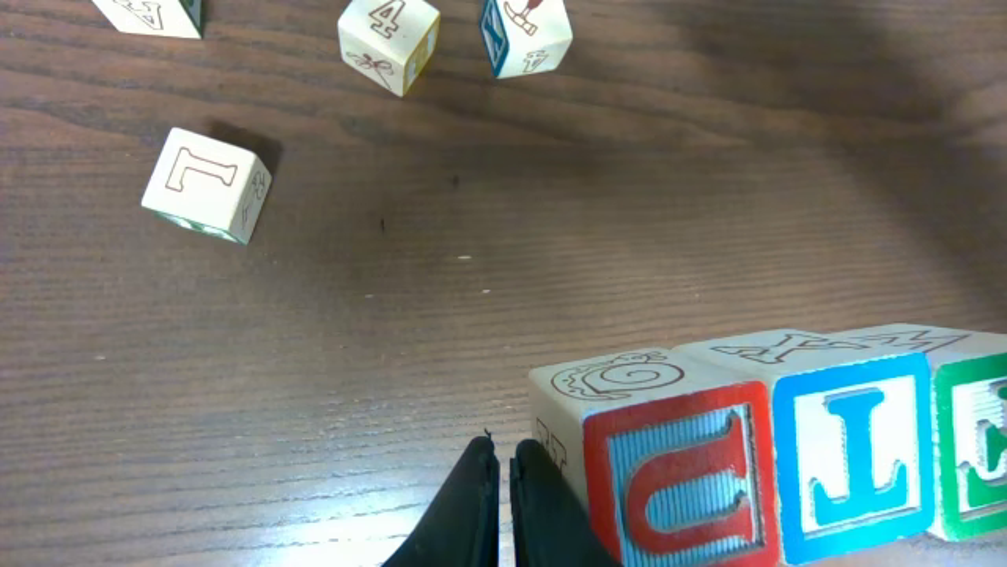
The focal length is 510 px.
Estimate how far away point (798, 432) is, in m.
0.088
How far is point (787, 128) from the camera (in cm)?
27.9
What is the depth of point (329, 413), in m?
0.206
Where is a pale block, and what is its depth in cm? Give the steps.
Location: (211, 180)
Endpoints: (192, 228), (224, 143)
Apparent span = sqrt((224 - 192)^2 + (228 - 143)^2) = 91 px
True span: about 3.3 cm
Depth = focal length * true span / apparent span = 510 * 3.3 / 91 = 18.5 cm
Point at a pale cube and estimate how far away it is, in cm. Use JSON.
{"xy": [169, 24], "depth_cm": 20.1}
